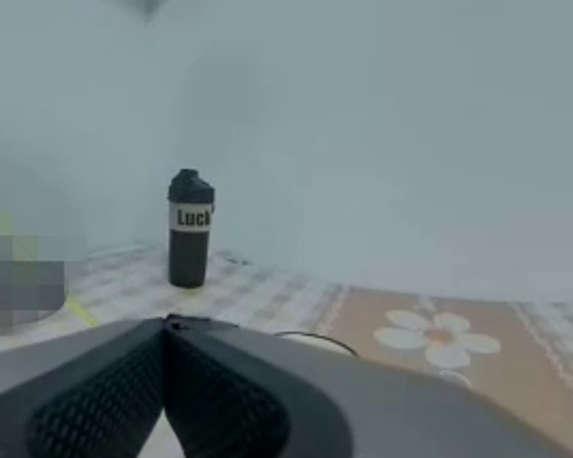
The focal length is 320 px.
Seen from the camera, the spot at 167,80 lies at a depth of 777 millimetres.
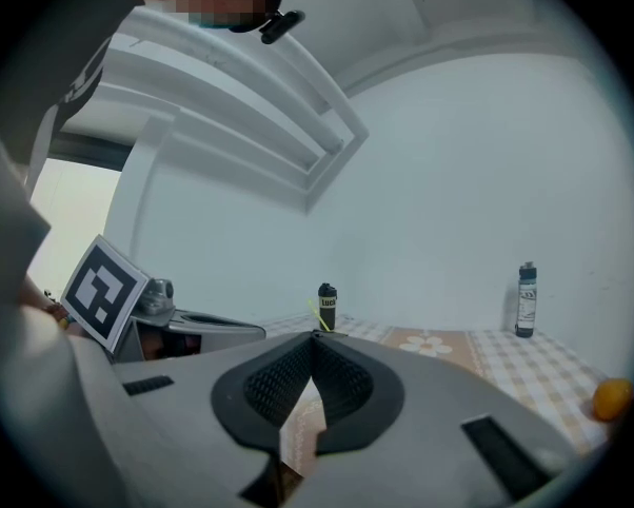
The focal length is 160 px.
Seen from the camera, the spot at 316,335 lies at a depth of 102 millimetres.
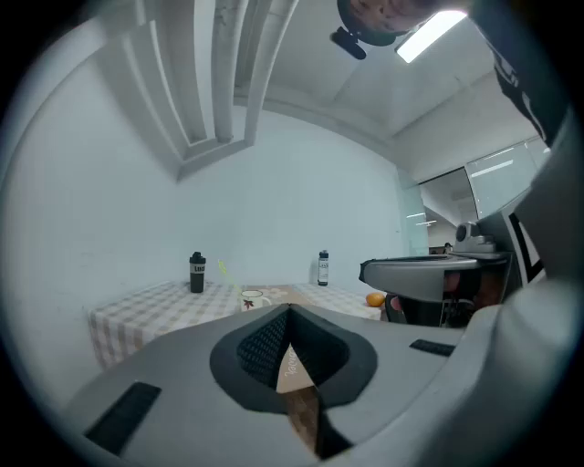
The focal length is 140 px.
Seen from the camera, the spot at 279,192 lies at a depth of 1053 millimetres.
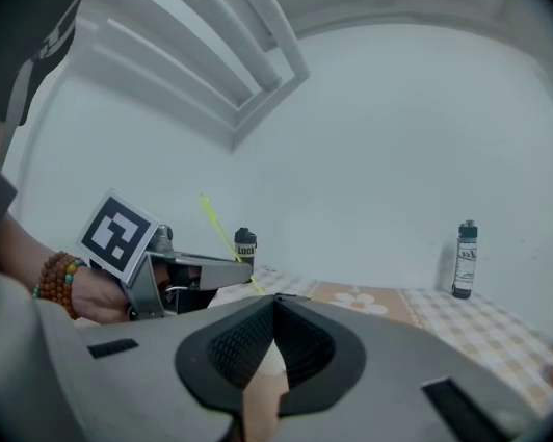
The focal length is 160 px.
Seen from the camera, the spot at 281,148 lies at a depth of 780 millimetres.
